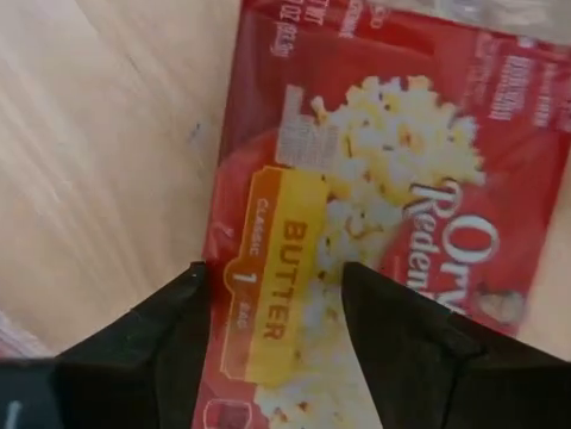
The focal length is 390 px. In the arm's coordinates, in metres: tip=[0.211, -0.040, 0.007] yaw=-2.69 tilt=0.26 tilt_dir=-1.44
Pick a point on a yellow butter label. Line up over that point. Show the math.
Yellow butter label: pixel (278, 280)
Spot straight below the gripper: (282, 285)
Gap right in the image ~ -0.002 m
Gap up in the image ~ 0.002 m
Image right, in the arm's axes = (cos(yaw), sin(yaw)) = (cos(-2.69), sin(-2.69)) = (-0.900, -0.436)
Image up, in the arm's axes = (-sin(yaw), cos(yaw)) = (0.436, -0.900)
Move = gap right * image right + gap up * image up = -0.002 * (-0.900, -0.436) + 0.002 * (0.436, -0.900) = (0.003, -0.001) m
New position = tip + move = (0.211, -0.040) + (0.003, -0.001) = (0.214, -0.041) m
Distance to move = sqrt(0.003**2 + (-0.001)**2) = 0.003 m
Already lined up (within 0.02 m)? 0.003 < 0.02, so yes
